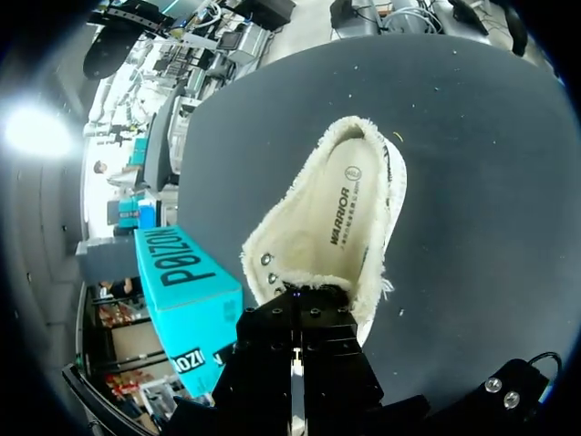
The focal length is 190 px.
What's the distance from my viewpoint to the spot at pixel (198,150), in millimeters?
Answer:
Around 438 mm.
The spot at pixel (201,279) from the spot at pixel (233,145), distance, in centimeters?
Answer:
I'd say 24.3 cm.
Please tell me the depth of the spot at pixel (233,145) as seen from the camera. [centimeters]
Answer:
32.0 cm.
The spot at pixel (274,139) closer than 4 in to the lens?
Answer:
No.
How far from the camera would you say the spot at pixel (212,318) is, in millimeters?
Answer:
Roughly 267 mm.
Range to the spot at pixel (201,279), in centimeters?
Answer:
Looks like 29.7 cm.
